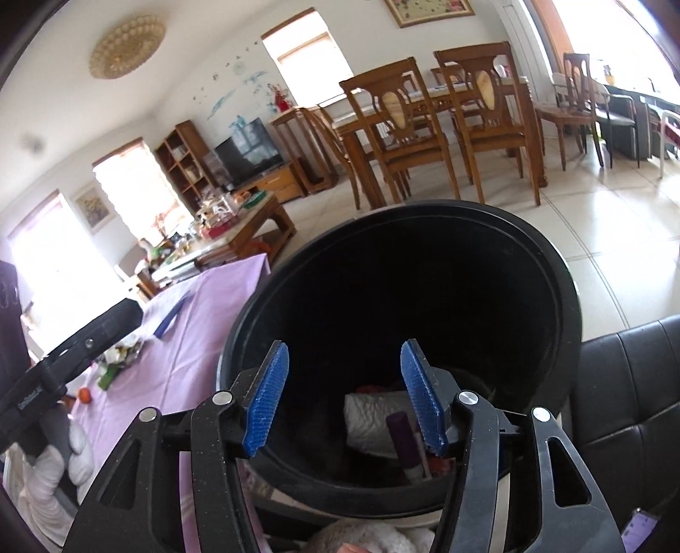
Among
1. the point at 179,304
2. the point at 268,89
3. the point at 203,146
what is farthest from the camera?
the point at 203,146

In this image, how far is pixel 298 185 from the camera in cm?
317.8

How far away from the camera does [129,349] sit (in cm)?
34.9

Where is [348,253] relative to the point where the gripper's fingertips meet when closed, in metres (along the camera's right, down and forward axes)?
(0.006, -0.070, 0.156)

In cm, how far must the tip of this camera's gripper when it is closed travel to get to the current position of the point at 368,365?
21.7

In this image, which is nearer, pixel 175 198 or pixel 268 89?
pixel 268 89

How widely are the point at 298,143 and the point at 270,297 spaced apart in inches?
130.44

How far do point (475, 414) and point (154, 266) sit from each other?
353.6cm

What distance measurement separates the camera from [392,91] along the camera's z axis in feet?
3.624

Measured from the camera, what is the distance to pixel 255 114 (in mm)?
3017

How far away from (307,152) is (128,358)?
10.829 feet

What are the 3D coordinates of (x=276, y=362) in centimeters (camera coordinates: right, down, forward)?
(-2.6, 3.2, 10.1)

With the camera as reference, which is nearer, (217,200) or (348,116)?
(348,116)

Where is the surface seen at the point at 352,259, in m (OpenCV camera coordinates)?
(0.012, -0.027, 0.287)

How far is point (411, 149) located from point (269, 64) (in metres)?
2.761

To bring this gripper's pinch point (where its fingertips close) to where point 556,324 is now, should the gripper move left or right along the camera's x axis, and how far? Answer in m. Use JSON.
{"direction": "right", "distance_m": 0.136}

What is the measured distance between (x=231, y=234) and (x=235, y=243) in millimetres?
79

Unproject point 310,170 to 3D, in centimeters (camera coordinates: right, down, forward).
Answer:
(-40.7, -149.3, 320.1)

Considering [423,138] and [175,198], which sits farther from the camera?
[175,198]

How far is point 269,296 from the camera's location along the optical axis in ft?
0.880

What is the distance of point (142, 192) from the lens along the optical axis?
3081 millimetres

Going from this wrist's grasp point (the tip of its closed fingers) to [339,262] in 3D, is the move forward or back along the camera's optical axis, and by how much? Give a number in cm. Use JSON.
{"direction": "forward", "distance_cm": 15.9}

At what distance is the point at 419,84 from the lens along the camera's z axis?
1.029 metres

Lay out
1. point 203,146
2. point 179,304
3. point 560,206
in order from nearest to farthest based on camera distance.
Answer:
point 179,304 < point 560,206 < point 203,146

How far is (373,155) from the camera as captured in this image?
6.153ft

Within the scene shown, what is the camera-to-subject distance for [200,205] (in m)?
3.866

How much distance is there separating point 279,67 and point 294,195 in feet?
6.156
